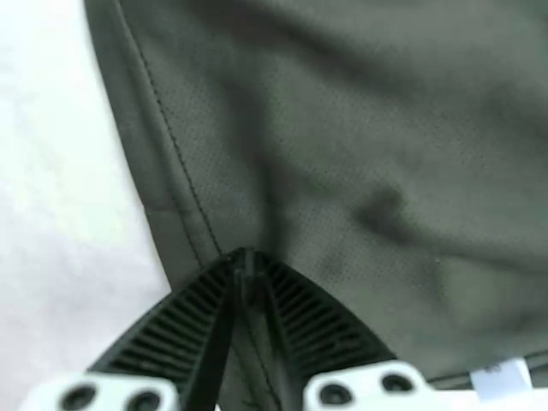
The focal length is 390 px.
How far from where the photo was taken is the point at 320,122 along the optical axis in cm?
12.1

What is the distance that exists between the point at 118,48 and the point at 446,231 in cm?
11.7

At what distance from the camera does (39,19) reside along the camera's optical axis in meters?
0.120

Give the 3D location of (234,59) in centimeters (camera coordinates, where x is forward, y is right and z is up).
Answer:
(11.9, -1.2, 4.5)

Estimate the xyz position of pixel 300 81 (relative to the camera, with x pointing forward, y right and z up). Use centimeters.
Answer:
(11.9, 0.8, 3.8)

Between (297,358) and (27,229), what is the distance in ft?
0.354

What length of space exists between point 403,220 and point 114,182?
96mm

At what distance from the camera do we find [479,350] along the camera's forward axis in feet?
0.430

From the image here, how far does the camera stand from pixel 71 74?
0.123 metres

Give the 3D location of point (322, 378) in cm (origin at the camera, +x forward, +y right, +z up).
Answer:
(7.4, 0.9, -3.3)

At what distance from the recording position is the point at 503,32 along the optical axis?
0.115 m

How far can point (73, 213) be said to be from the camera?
0.133 meters

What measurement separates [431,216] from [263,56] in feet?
0.238

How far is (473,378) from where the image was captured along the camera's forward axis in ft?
0.437

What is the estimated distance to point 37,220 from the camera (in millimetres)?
135

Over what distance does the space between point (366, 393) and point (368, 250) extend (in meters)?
0.062

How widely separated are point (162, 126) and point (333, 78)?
55 mm

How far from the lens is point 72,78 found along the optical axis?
4.84 inches
